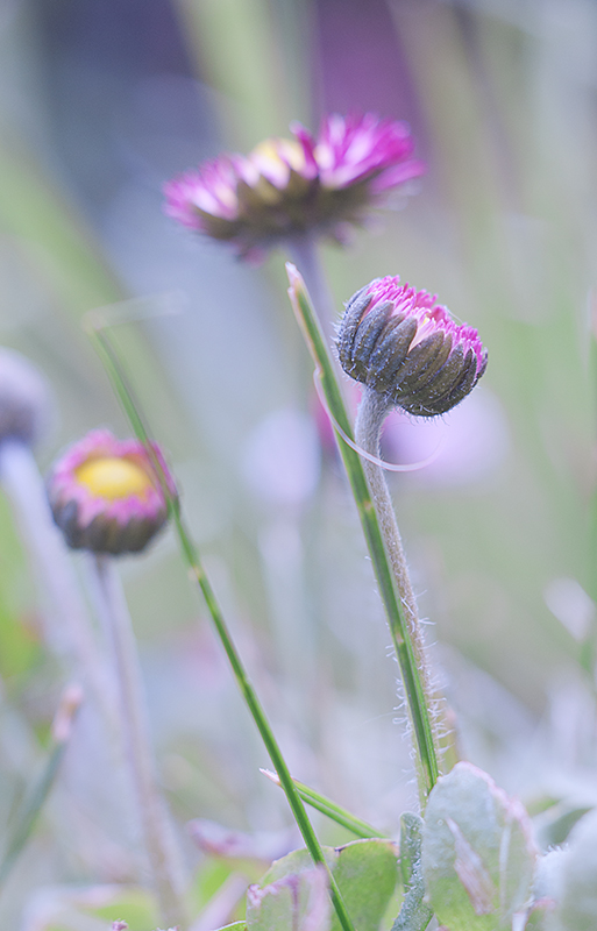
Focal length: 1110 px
Query: What's the depth of the thin white thread in this frame? Use a full sentence.
Result: Seen from the camera, the thin white thread lies at a depth of 0.090 m.
Query: Measure how far the green blade of grass at pixel (331, 809) and the green stem at pixel (375, 544) are from each other. Use a full sentence.
Result: distance from the green blade of grass at pixel (331, 809) to the green stem at pixel (375, 544) is roughly 0.024 m
Query: Any idea how far the spot at (371, 403) is from the thin white thread at pixel (363, 452)? Use a full sentence.
Result: Measured in 3D, the distance from the spot at (371, 403) to the thin white thread at pixel (363, 452) is 0.007 m.
Query: Distance of the spot at (447, 347) relative to the spot at (355, 357)? Use a full sentence.
Result: Measured in 3D, the distance from the spot at (355, 357) to the spot at (447, 347) is 0.008 m.
